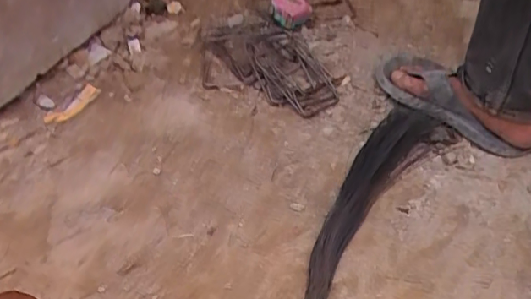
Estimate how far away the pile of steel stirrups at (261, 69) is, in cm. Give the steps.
Opposite edges: (202, 46), (335, 85)
Actual size ~ 26.7 cm
Size in the image = sqrt((335 - 202)**2 + (85 - 46)**2) = 139 px
Focal length ~ 510 px
Distance from the camera = focal length * actual size / size in the image = 510 * 26.7 / 139 = 98.0 cm
